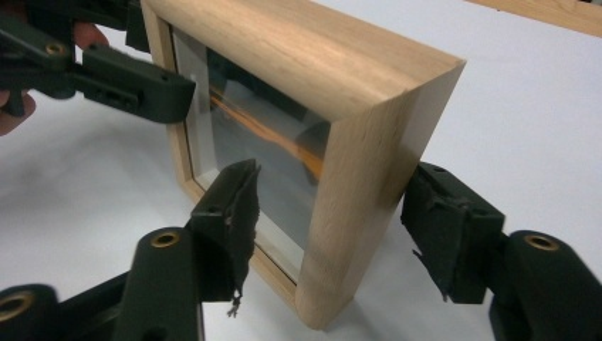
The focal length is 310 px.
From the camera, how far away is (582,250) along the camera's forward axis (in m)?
0.15

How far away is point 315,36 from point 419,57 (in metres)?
0.02

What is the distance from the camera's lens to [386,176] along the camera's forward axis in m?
0.07

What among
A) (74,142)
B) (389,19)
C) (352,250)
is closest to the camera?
(352,250)

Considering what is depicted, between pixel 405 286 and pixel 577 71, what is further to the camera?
pixel 577 71

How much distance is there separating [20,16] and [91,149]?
10.9 cm

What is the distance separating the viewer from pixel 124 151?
22.7 cm

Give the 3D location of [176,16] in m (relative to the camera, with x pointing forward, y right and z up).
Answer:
(0.091, -0.036, 0.046)

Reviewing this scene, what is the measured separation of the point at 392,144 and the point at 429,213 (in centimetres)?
3.1

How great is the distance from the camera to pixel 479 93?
223 mm

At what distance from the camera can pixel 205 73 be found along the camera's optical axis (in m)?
0.12

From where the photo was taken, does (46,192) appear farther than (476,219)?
Yes

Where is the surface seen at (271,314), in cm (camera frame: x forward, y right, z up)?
(15.0, -1.4, -7.0)

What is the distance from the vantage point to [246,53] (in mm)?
76

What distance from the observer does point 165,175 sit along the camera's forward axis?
21.0cm

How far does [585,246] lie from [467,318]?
7.4 centimetres

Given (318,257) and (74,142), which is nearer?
(318,257)

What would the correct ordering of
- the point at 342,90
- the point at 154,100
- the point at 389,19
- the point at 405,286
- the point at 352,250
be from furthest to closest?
the point at 389,19 > the point at 405,286 > the point at 154,100 > the point at 352,250 > the point at 342,90

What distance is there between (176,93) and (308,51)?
2.78 inches

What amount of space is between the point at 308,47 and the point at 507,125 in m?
0.19

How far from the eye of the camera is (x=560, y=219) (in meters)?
0.16

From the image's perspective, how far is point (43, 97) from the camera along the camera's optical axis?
27.4cm

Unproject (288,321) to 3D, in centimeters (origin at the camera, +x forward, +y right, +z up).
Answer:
(14.7, -0.5, -7.2)
